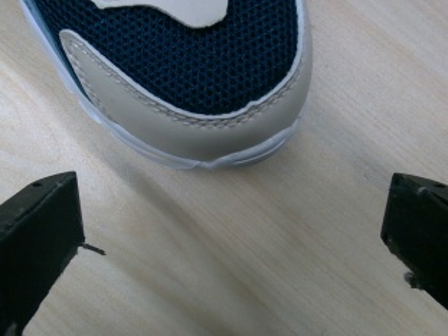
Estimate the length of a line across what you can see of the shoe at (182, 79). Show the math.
True span ≈ 7.6 cm
Opposite edges: (64, 79), (308, 79)
Apparent span = 308 − 64 = 244 px
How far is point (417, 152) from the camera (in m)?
0.129
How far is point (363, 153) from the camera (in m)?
0.129
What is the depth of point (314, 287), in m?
0.126
